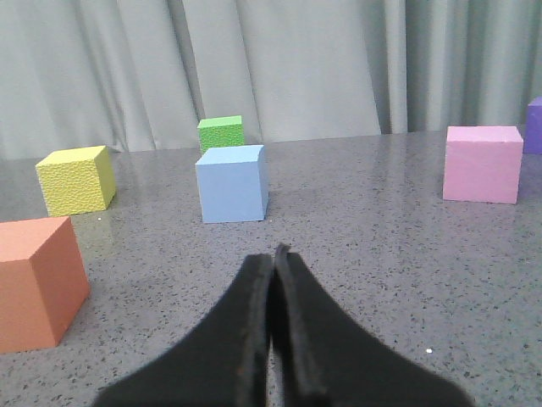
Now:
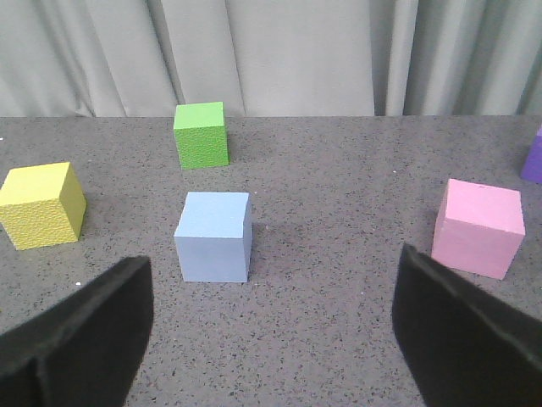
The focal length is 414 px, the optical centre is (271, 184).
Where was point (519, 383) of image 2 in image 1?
on the gripper
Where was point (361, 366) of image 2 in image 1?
[378, 257]
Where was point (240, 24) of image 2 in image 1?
[255, 59]
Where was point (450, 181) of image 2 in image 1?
[450, 127]
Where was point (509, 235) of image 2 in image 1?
[509, 145]
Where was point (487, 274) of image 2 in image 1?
[500, 200]
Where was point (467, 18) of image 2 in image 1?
[450, 40]
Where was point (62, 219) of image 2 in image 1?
[94, 182]
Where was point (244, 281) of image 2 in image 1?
[260, 219]
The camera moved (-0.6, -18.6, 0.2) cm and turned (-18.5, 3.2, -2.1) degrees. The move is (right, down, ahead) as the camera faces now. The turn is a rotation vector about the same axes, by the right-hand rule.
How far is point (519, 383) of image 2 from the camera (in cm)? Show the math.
Same point in image 1: it moves with the camera, so can't triangulate
Estimated depth ≈ 6.6 cm
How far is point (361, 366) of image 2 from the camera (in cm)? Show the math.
Same point in image 1: (378, 257)
Lens distortion: small
Corrected for the turn = (378, 257) rotated by (18.5, -3.2, 2.1) degrees = (353, 125)
Disparity in y = 125 - 366 = -241 px
Pixels from centre = 125 - 184 = -59 px
Depth = (focal length · move down - pixels from centre · move ahead) / disparity = (414 · (-18.6) - (-59) · 0.2) / (-241) = (-7700.4 - (-11.8)) / (-241) = -7688.6 / (-241) = 31.9 cm
